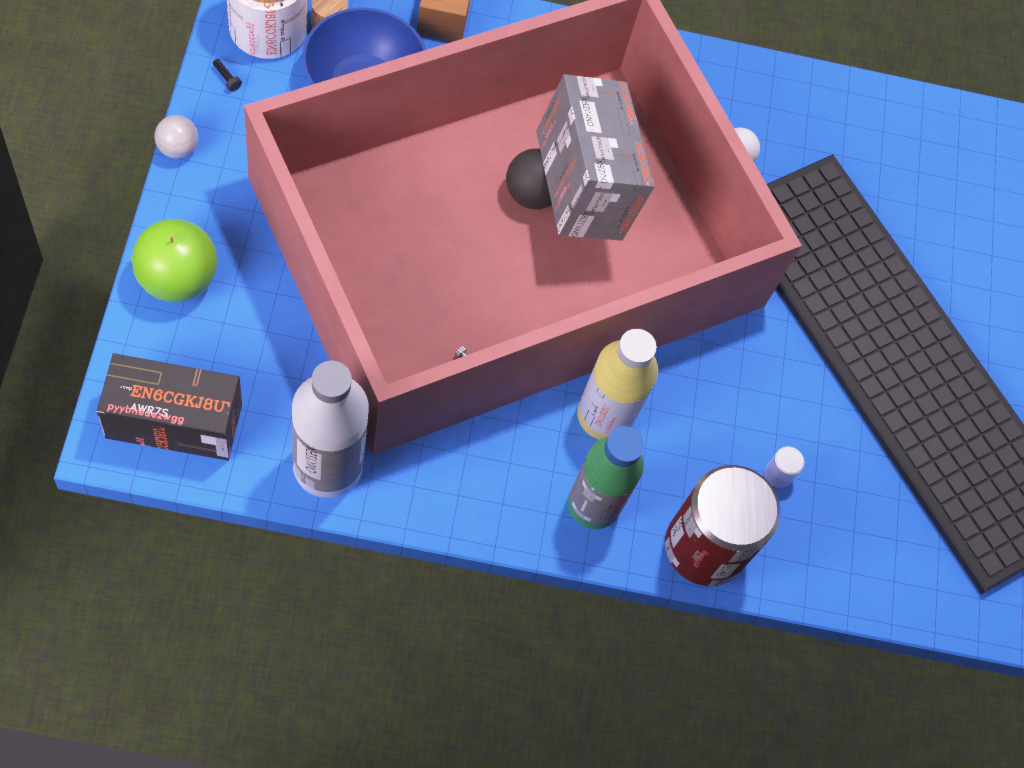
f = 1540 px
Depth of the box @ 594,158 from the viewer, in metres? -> 1.33 m.
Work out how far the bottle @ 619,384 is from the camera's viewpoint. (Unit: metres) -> 1.28 m.
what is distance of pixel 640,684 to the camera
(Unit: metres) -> 2.16 m.
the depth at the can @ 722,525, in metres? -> 1.24 m.
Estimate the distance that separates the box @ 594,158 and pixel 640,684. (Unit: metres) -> 1.05 m.
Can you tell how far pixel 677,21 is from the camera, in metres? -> 2.64 m.
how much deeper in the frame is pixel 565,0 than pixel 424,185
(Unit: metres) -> 1.17 m.
